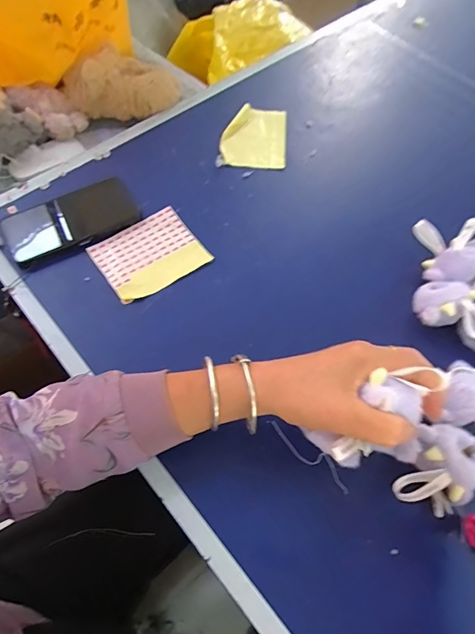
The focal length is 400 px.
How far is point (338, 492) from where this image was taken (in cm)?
36.5

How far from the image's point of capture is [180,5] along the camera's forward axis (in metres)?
1.221

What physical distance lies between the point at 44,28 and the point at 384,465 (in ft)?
2.191

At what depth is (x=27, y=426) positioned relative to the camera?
0.306 m

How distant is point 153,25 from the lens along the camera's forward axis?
120.6cm

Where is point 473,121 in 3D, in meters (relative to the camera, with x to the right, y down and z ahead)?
(0.344, -0.285, 0.652)

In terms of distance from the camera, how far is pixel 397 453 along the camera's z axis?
329mm

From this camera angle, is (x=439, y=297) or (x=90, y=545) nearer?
(x=90, y=545)

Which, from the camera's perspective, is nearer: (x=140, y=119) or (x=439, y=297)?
(x=439, y=297)

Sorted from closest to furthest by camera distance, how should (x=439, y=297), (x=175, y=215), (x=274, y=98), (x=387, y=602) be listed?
1. (x=387, y=602)
2. (x=439, y=297)
3. (x=175, y=215)
4. (x=274, y=98)

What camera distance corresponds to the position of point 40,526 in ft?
1.324

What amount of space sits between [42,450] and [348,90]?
0.680 metres

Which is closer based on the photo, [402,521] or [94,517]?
[402,521]

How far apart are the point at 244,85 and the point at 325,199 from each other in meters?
0.238

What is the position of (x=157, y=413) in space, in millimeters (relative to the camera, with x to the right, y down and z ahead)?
(-66, 80, 315)

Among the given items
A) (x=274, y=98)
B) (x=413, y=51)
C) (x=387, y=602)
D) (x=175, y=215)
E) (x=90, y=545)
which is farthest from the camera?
(x=413, y=51)

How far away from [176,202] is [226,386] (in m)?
0.300

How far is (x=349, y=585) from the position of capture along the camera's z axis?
333 millimetres

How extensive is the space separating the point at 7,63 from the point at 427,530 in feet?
2.522

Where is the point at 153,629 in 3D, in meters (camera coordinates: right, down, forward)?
(-0.161, 0.602, 0.701)

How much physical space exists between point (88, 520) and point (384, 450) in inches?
12.06

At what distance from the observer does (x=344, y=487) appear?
1.202ft

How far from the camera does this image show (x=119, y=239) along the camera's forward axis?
0.489 meters
